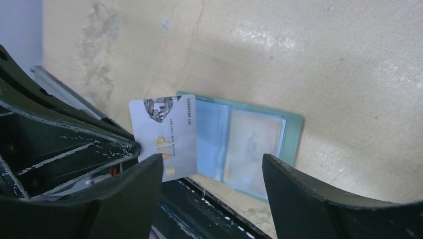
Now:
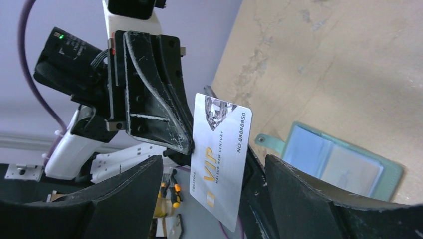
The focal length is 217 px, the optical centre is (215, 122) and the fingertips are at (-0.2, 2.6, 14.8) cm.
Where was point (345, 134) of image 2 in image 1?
[240, 93]
